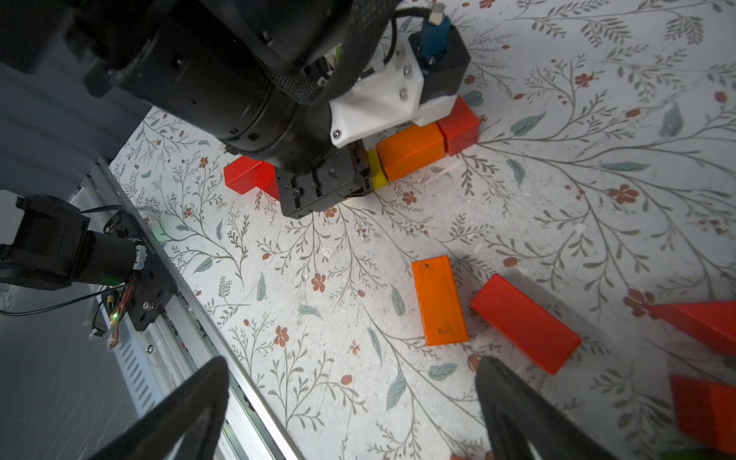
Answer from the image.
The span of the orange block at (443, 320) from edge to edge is 2.9 cm.
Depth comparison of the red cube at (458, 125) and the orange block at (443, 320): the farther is the red cube.
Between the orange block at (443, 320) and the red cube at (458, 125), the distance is 15.7 cm.
